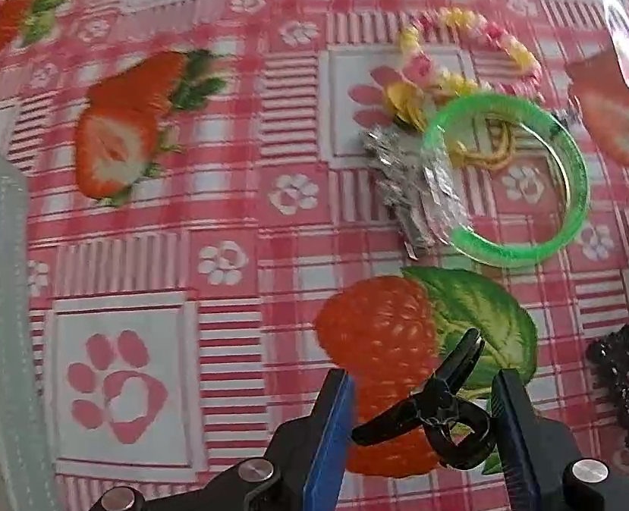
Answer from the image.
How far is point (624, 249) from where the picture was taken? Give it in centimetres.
17.6
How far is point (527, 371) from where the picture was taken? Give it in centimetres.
16.4
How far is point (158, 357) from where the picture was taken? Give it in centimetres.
17.7
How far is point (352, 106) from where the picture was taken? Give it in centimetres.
20.8
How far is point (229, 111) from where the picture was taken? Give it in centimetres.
21.2
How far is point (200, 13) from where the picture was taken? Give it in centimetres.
23.8
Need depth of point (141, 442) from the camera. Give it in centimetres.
16.6
